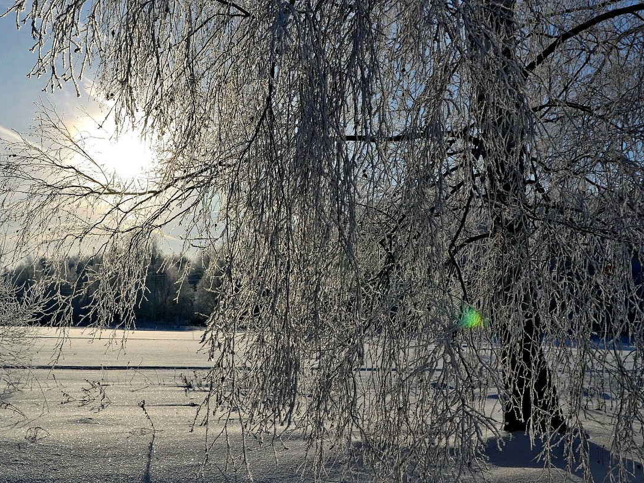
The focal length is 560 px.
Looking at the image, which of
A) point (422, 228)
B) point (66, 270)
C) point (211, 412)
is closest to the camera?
point (422, 228)

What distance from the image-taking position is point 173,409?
8.97 meters

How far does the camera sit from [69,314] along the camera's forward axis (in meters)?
4.69

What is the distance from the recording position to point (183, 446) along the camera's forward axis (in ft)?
21.4

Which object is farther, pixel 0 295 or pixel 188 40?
pixel 0 295

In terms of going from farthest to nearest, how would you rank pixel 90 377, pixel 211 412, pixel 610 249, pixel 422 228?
pixel 90 377
pixel 211 412
pixel 610 249
pixel 422 228

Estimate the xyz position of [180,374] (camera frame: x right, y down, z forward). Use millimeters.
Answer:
(-3582, 3359, 14086)

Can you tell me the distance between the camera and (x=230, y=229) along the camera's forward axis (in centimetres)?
302

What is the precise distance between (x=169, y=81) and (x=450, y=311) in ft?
9.14

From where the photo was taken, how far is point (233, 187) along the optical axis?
2.79 m

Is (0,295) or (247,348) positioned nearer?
(247,348)

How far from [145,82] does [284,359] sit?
2.44 metres

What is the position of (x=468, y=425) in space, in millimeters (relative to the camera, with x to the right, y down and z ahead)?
(664, 840, 2578)

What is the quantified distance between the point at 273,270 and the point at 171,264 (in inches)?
113

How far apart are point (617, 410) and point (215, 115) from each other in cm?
359

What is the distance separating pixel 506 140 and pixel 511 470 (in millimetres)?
4193

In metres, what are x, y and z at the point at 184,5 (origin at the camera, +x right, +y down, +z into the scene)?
(-1.05, -1.80, 4.26)

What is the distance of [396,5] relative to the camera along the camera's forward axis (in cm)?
352

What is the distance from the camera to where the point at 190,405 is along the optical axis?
31.4 feet

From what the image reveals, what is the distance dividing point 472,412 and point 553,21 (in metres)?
4.76

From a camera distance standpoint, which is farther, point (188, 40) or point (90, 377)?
point (90, 377)

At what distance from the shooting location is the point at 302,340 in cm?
290

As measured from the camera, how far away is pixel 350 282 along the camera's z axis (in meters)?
3.23
